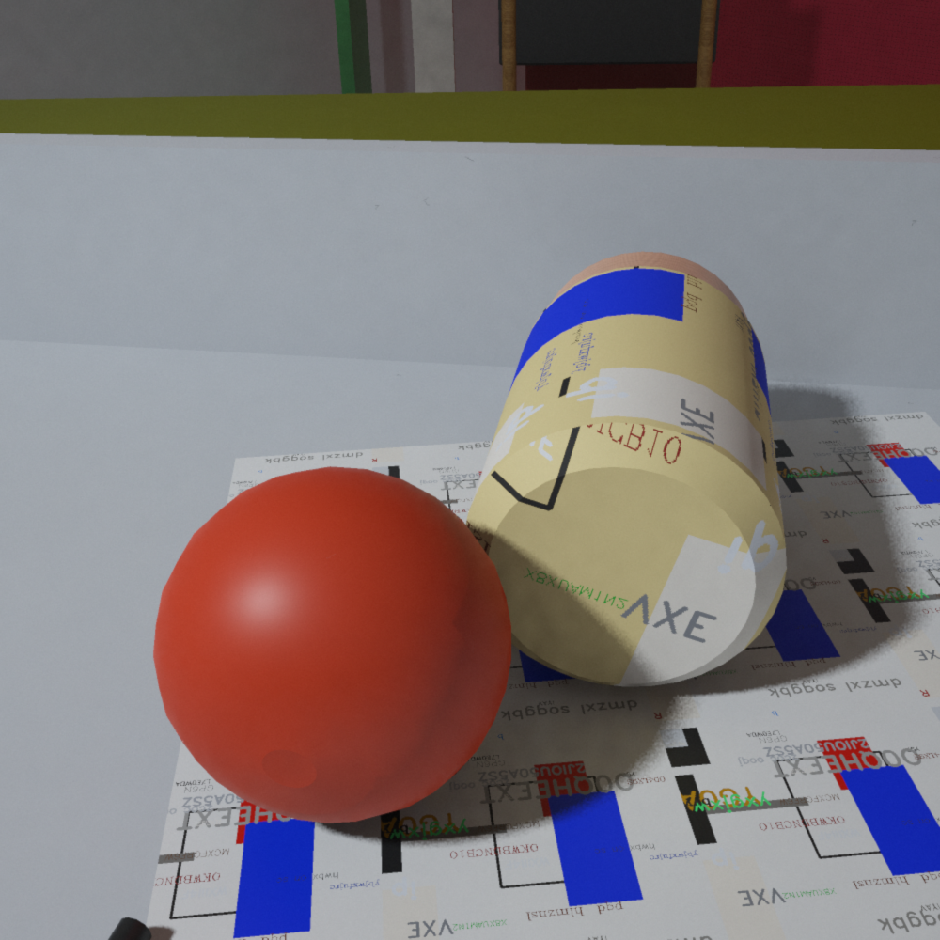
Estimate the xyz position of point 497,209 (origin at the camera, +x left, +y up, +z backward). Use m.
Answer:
(-0.009, 0.082, -0.345)

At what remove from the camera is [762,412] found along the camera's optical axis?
0.238m

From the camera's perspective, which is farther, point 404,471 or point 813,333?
point 813,333

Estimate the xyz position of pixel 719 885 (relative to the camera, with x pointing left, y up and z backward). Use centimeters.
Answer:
(-4.3, -7.2, -19.0)

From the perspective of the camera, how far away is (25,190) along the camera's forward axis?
1.218 feet

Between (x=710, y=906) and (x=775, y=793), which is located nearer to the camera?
(x=710, y=906)

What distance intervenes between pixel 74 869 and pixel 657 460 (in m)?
0.128

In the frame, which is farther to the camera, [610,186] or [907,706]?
[610,186]

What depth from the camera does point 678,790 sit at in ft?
0.684

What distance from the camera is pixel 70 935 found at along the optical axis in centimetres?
18.5

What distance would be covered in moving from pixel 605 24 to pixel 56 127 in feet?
5.311

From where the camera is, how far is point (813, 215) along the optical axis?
32.8cm

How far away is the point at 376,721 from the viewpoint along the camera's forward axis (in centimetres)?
17.1

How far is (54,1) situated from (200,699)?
3.072 meters

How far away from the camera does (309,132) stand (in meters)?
0.682

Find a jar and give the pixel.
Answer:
(635, 478)

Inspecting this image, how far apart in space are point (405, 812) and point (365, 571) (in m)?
0.059

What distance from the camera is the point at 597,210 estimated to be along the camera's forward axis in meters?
0.339
